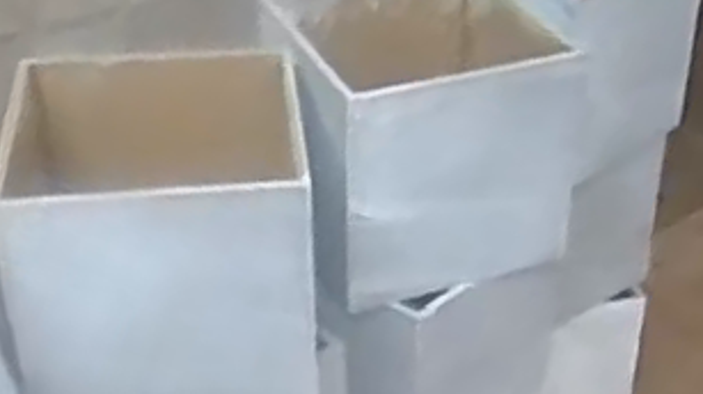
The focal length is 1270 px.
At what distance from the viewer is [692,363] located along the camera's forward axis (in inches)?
40.36

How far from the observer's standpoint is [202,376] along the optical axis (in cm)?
48.7

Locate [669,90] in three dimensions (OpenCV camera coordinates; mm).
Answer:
(173, -58, 683)

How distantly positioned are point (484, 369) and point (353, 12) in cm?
18.4

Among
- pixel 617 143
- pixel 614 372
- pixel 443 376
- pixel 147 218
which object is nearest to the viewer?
pixel 147 218

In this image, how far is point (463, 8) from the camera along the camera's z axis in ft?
2.071

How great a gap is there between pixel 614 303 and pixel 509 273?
0.188 m

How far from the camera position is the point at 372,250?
21.73 inches

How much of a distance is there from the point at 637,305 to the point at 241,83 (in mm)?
326

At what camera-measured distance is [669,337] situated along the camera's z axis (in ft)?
3.438

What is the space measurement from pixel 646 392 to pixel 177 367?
0.598 meters

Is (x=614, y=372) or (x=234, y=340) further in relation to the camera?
(x=614, y=372)

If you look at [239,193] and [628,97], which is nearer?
[239,193]

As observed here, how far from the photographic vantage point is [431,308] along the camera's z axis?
57.1cm

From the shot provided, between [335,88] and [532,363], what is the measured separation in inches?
8.26

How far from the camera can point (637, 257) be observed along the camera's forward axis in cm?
74.3

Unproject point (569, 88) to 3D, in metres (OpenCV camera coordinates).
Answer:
(0.093, -0.047, 0.544)

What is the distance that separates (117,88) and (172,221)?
10.0 cm

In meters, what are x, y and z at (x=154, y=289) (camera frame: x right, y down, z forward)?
(-0.071, 0.034, 0.464)

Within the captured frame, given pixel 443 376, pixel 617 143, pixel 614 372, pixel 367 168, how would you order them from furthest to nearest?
pixel 614 372 → pixel 617 143 → pixel 443 376 → pixel 367 168

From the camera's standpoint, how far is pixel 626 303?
75.2cm

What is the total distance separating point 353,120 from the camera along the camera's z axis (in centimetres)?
51.3
